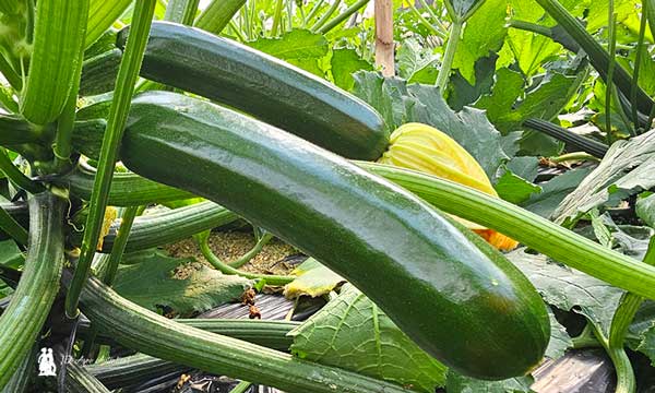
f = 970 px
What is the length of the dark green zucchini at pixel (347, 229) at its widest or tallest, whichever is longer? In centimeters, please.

22.0 centimeters.

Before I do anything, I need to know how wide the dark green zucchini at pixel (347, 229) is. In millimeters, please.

47 millimeters.

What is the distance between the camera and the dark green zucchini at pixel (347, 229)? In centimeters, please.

44.4 centimeters.

